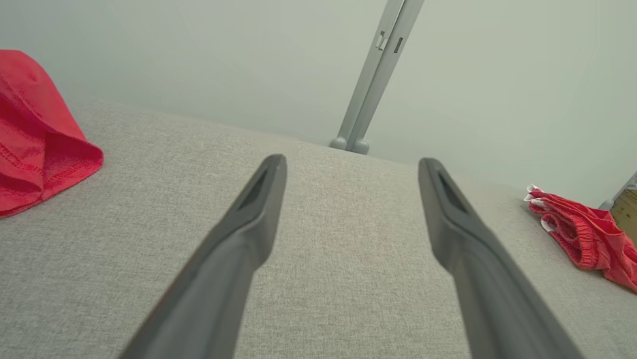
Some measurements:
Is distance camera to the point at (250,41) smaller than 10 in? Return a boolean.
false
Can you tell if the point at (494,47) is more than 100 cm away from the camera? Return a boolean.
false
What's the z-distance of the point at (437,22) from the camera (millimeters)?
Approximately 607 mm.
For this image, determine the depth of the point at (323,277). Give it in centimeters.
About 26.6 cm.
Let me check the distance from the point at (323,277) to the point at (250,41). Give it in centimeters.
Around 43.4 cm.
